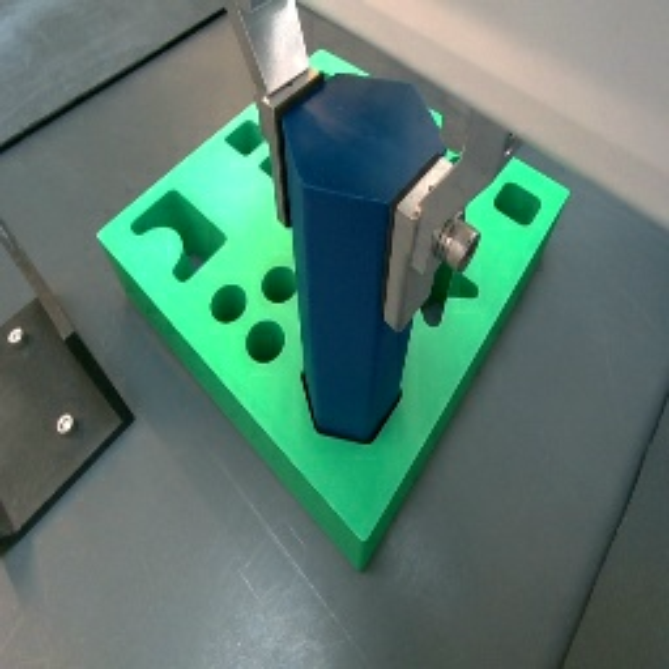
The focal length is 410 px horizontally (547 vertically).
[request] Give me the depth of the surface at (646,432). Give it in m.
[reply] Looks like 0.25 metres.
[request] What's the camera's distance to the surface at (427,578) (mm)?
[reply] Roughly 219 millimetres.
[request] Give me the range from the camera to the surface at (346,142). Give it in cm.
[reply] 12 centimetres or so.
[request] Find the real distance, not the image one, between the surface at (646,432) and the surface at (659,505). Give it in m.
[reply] Estimated: 0.05 metres.
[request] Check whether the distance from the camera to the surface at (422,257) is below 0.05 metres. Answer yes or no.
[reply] No.
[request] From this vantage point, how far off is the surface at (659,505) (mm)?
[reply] 216 millimetres from the camera.
